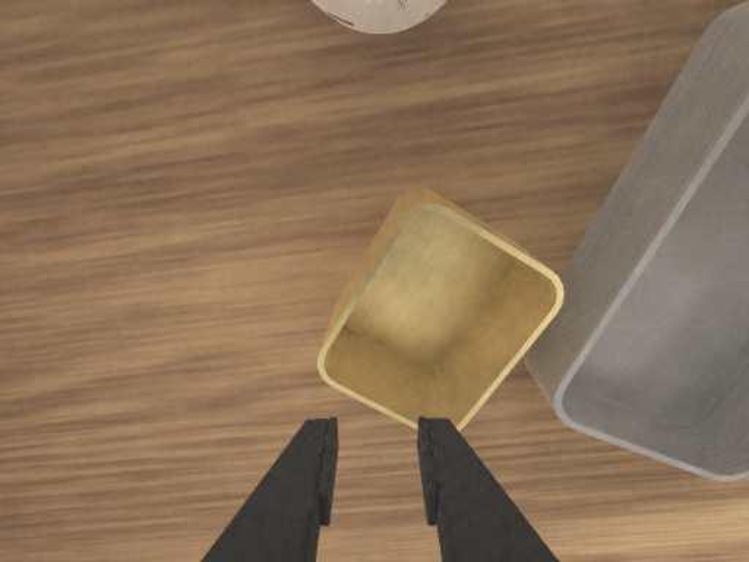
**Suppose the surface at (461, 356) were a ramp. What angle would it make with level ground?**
About 90°.

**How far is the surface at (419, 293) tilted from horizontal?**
About 0°.

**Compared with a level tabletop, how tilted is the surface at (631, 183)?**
About 90°.

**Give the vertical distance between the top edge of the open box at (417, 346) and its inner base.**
About 4 cm.

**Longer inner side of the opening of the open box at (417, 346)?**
About 7 cm.

